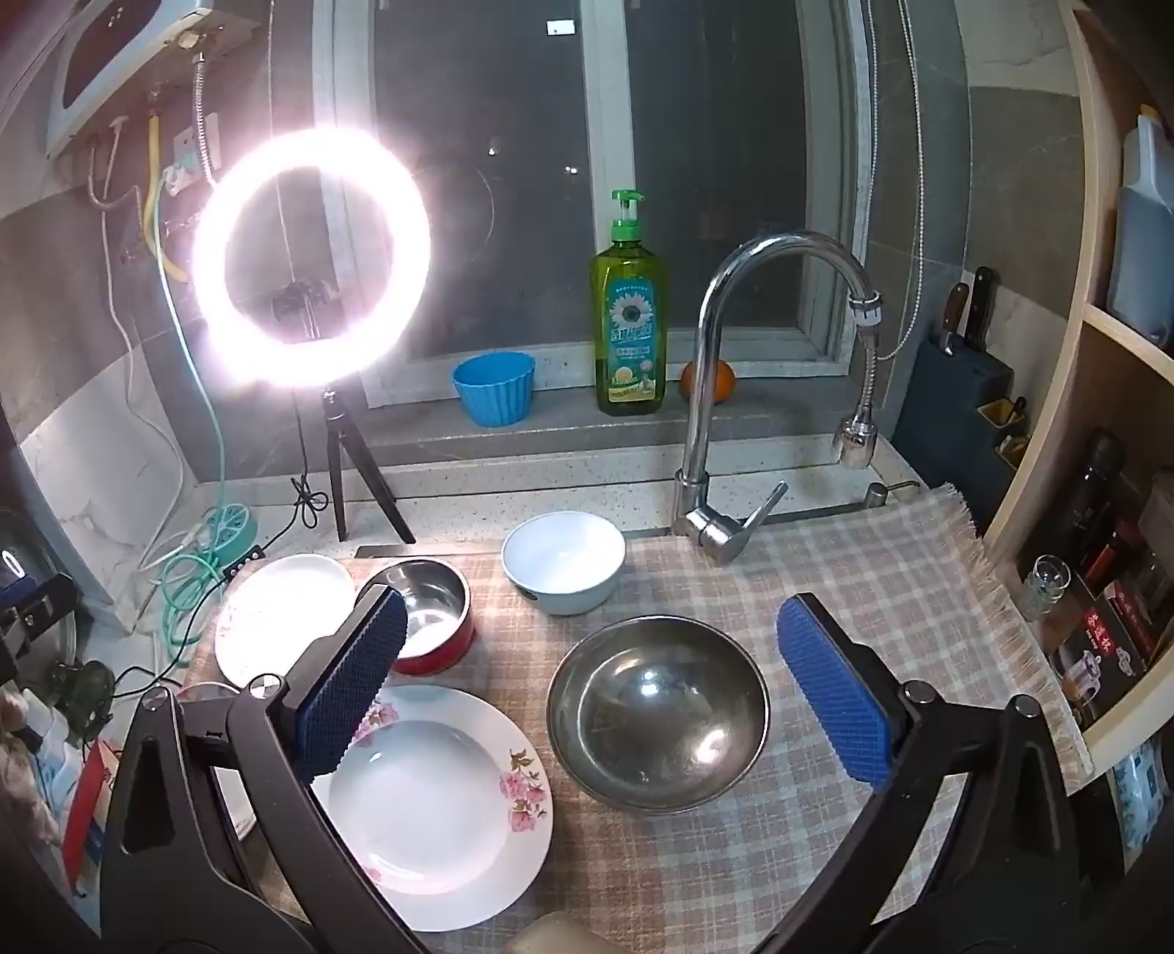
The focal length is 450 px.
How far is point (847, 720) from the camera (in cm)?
6.9
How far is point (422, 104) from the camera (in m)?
0.433
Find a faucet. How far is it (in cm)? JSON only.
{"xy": [719, 534], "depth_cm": 42.3}
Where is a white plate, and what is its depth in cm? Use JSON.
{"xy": [438, 796], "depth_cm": 25.3}
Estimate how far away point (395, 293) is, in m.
0.382
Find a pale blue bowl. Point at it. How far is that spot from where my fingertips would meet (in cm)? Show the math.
Where the fingertips would meet: pixel (592, 589), depth ≈ 12.9 cm
Pale blue bowl: pixel (495, 385), depth ≈ 53.7 cm
Ahead = object depth - fingertip depth = 53.7 - 12.9 = 40.8 cm
Right of the fingertips ≈ -11.4 cm
Down from the fingertips ≈ -13.2 cm
Total distance = √(ahead² + right² + down²) = √(40.8² + (-11.4)² + (-13.2)²) = 44.4 cm
